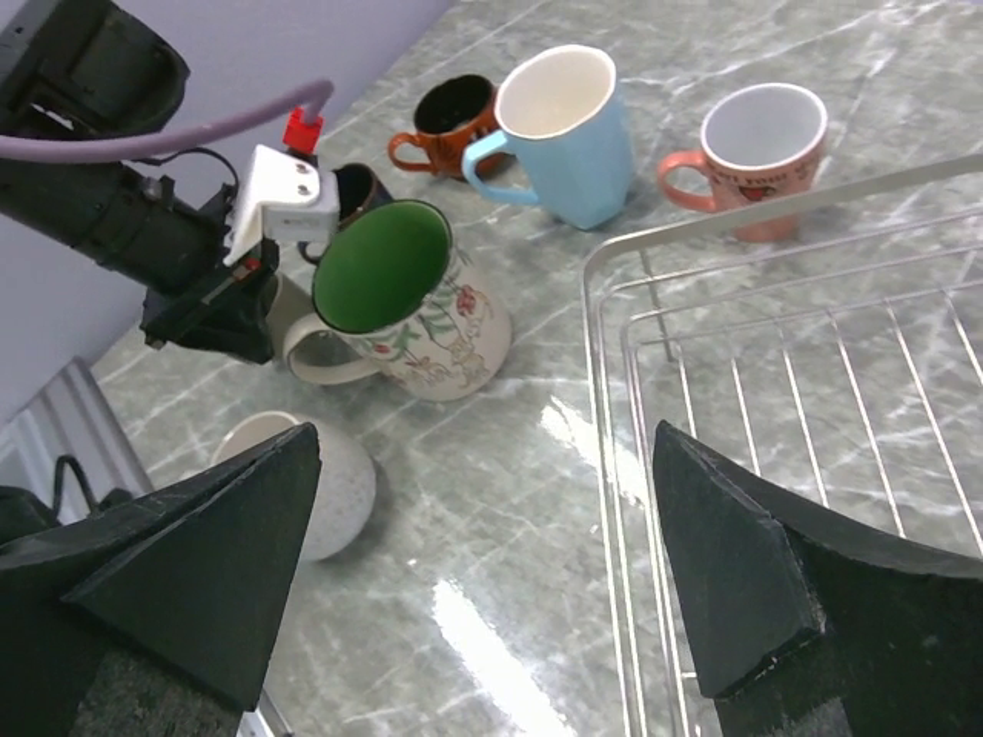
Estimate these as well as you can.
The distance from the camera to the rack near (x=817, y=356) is 37 cm.
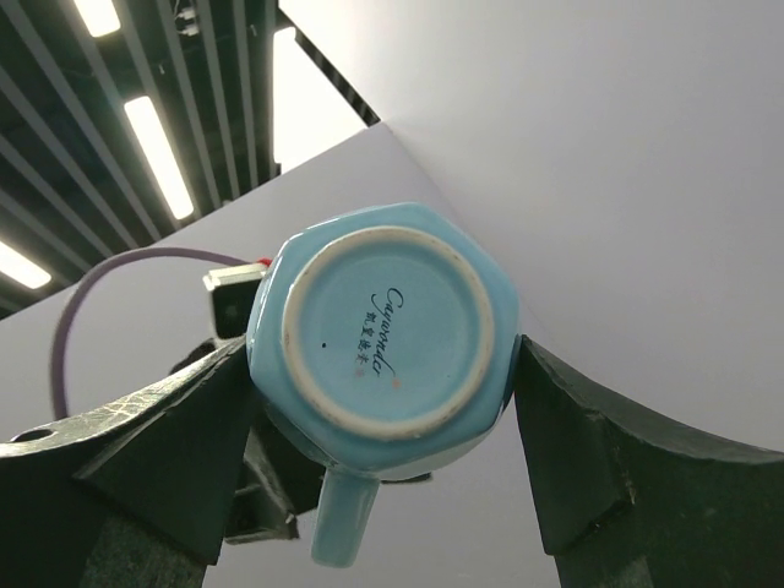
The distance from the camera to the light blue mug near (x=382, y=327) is 11 cm.
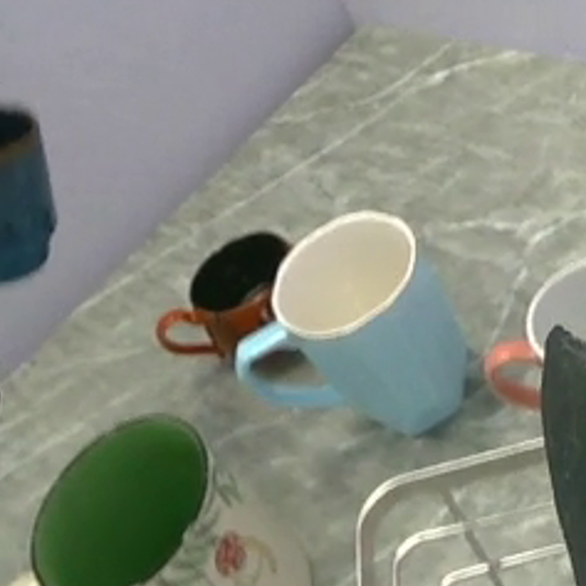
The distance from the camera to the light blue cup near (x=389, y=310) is 48 cm.
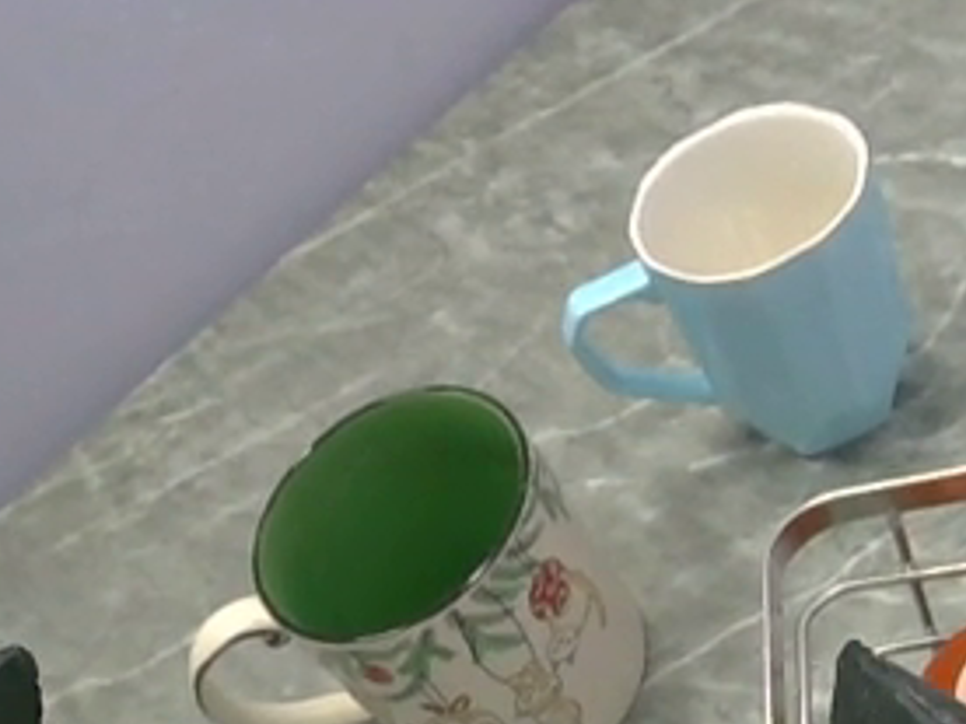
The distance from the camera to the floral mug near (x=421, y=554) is 53 cm.
